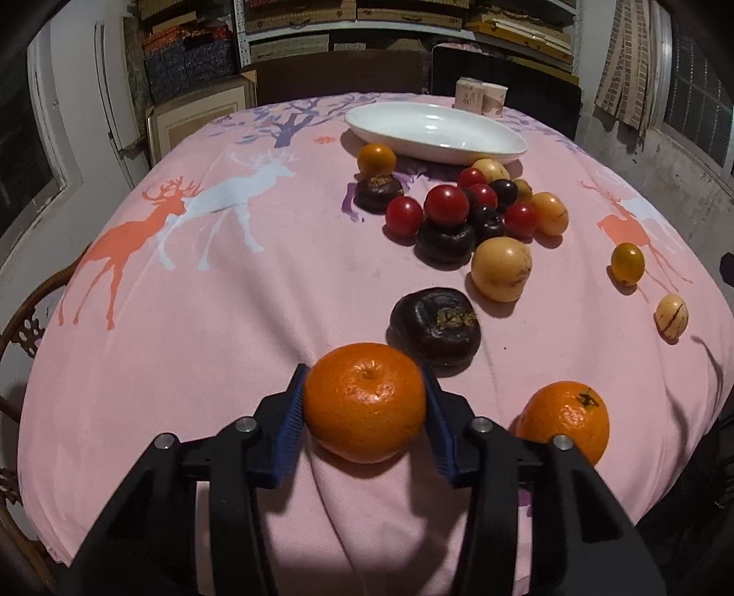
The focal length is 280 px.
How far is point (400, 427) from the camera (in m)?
0.09
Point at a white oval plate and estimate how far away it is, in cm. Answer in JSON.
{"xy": [421, 131], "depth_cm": 37.0}
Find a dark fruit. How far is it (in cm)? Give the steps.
Location: (436, 323)
Edge pixels: (390, 326), (479, 326)
Apparent span = 479 - 390 = 89 px
True span: about 4.6 cm
Distance from the camera = focal length * true span / apparent span = 280 * 4.6 / 89 = 14.5 cm
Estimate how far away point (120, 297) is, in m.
0.16
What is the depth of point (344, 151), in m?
0.32
